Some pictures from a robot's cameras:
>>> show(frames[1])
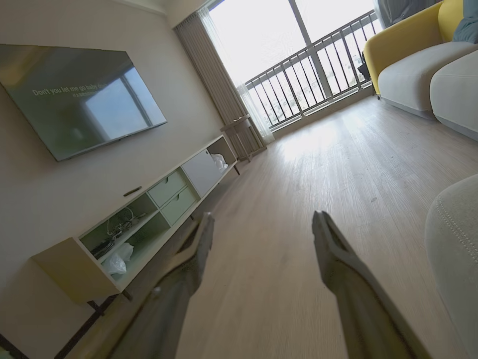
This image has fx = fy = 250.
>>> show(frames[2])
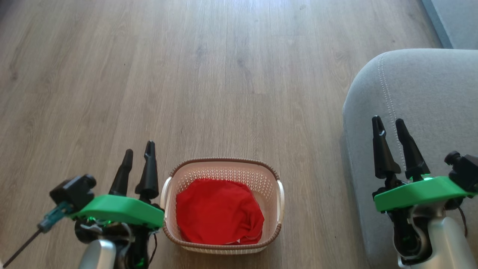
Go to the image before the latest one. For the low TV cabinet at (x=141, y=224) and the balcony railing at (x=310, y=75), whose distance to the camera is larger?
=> The balcony railing, by depth.
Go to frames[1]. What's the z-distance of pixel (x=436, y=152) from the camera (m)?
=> That's 1.10 m.
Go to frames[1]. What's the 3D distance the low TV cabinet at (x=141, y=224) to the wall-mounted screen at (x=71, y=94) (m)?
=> The distance is about 1.01 m.
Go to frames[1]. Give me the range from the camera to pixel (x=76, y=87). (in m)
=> I'd estimate 1.74 m.
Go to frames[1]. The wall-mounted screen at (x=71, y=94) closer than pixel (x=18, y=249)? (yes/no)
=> No
